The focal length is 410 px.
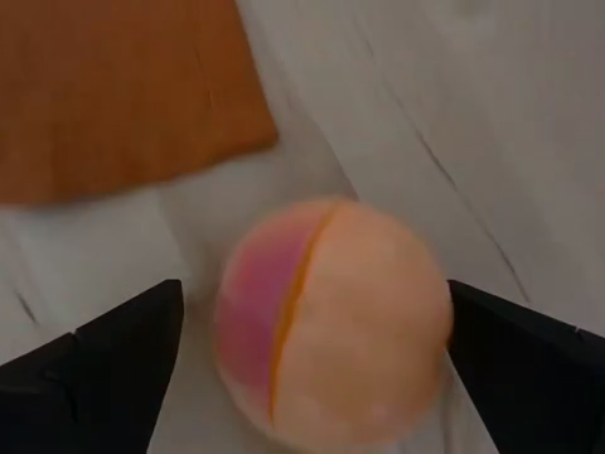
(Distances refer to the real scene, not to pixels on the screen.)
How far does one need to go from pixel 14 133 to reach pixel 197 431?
3.79 inches

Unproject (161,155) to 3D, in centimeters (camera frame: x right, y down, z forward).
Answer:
(-4.0, -2.0, 11.4)

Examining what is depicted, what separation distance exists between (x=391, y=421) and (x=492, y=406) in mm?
23

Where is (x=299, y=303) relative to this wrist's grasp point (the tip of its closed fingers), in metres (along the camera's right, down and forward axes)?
(-0.003, -0.005, -0.032)

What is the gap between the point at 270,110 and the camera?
0.394 feet

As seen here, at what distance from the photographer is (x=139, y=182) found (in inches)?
4.45

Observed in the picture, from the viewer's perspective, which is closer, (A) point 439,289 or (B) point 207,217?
(A) point 439,289

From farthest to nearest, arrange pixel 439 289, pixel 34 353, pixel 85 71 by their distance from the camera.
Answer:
pixel 85 71, pixel 439 289, pixel 34 353

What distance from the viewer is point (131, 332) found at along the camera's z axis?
2.91 inches

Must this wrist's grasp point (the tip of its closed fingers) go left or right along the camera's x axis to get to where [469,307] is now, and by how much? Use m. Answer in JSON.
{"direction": "right", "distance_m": 0.035}

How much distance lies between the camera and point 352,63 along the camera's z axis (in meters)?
0.12

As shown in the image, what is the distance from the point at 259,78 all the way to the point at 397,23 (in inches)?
1.84

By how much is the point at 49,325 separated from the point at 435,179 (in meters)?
0.12

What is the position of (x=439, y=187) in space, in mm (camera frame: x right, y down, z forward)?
(40, -12, 124)

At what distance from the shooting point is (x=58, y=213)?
0.367ft

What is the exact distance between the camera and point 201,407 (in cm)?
11.1

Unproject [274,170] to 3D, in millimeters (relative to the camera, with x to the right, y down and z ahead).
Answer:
(-9, -16, 119)

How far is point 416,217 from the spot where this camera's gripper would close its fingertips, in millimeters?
40

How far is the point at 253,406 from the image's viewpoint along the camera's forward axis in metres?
0.08

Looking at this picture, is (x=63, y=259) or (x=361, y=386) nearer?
(x=361, y=386)

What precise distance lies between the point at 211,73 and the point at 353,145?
0.05 metres

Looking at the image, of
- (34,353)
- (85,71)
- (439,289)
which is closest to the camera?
(34,353)

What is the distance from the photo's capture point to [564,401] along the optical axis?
6.9 centimetres

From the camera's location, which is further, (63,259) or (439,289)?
(63,259)

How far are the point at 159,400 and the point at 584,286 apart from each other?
0.401 feet

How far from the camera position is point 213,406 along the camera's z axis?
0.366 ft

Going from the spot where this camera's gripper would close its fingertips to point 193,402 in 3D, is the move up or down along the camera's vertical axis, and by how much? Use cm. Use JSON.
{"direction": "down", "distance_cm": 2.9}
